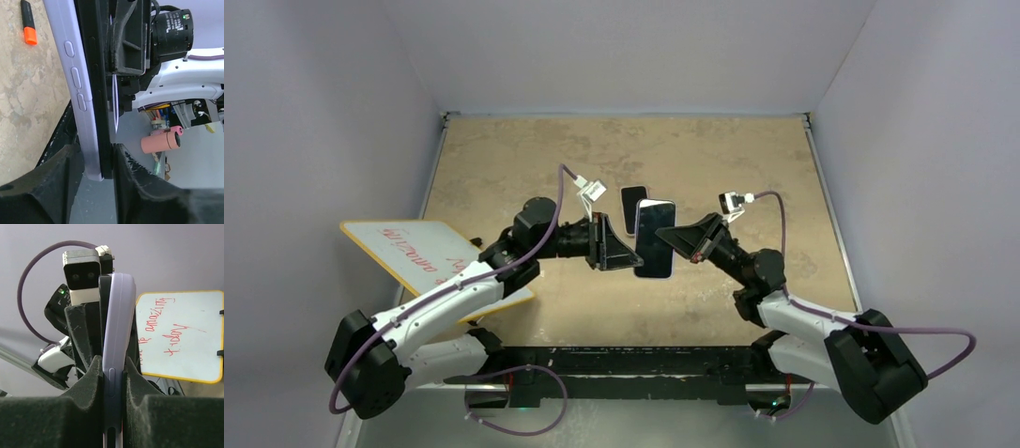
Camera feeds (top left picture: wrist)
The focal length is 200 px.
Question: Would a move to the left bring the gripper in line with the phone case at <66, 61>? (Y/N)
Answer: Y.

